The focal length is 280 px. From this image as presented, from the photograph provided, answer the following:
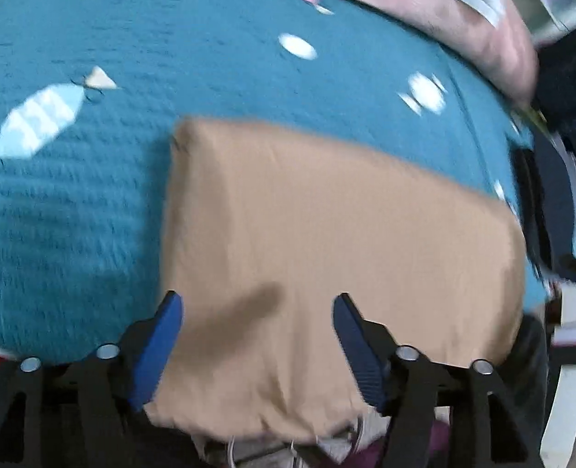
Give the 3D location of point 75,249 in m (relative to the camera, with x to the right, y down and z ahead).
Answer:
(-0.157, 0.013, 0.167)

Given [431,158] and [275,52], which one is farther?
[431,158]

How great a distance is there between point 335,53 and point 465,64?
1.481 ft

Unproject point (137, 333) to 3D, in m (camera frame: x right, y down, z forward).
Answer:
(-0.049, 0.034, 0.080)

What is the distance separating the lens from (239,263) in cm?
18.2

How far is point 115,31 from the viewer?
0.668 ft

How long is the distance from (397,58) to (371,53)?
63 millimetres

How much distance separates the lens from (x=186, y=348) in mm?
166

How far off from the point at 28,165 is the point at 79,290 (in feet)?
0.387

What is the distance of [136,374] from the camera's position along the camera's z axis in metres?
0.065

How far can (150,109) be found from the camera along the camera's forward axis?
0.209 m

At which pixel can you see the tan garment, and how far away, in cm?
[326,259], 20.6 cm

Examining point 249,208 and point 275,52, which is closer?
point 249,208

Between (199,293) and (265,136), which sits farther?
(265,136)

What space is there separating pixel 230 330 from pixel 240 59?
265mm

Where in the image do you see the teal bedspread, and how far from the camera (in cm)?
[50,204], 16.2 cm

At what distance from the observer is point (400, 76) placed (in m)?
0.367

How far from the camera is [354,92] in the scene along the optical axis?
315 mm

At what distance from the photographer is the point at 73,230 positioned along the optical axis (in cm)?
16.8
